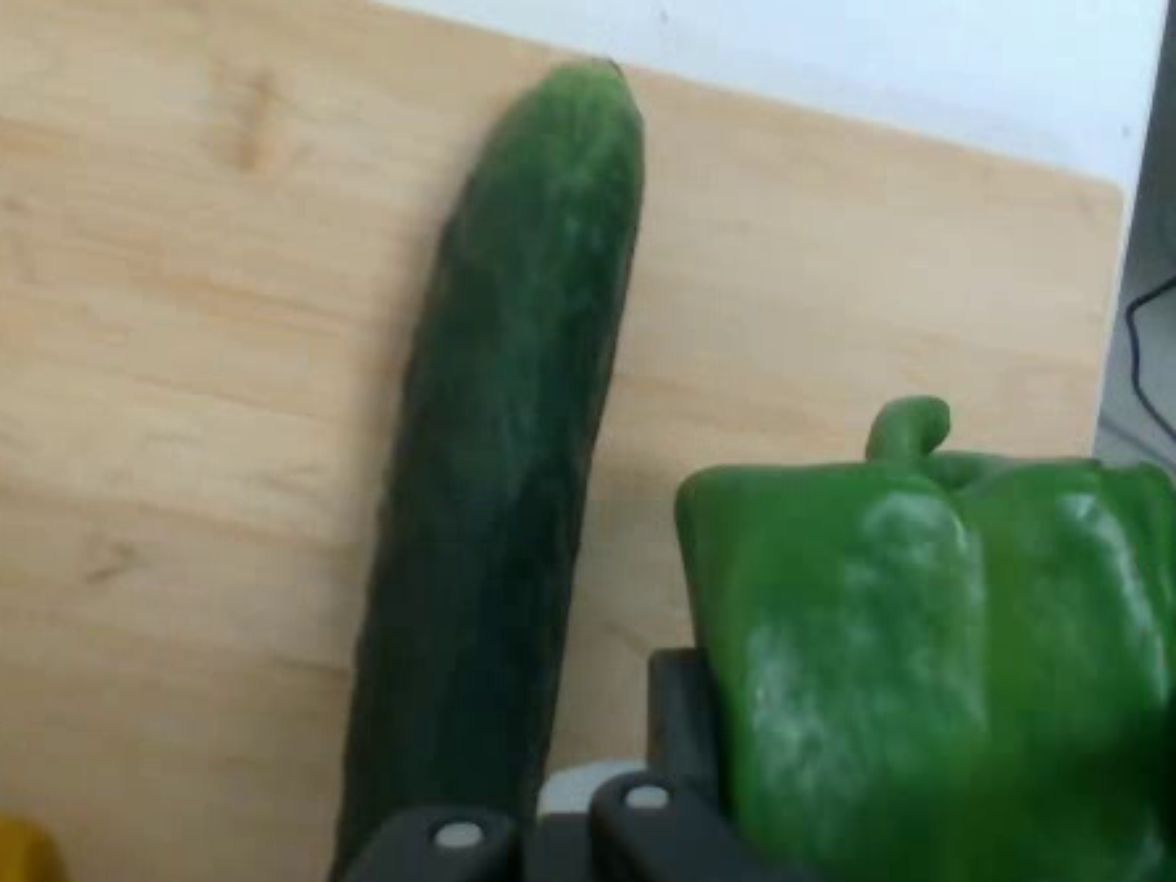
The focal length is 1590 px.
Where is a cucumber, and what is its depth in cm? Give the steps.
Location: (514, 338)
Edge pixels: (392, 459), (586, 492)
Apparent span = sqrt((586 - 392)**2 + (492 - 459)**2) = 197 px
True span ~ 3.7 cm
Distance = focal length * true span / apparent span = 1590 * 3.7 / 197 = 29.9 cm
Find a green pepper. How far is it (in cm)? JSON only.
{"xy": [935, 633], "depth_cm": 17.7}
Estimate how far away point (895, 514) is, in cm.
18.1
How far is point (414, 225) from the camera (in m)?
0.341
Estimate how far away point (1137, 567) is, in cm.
18.1
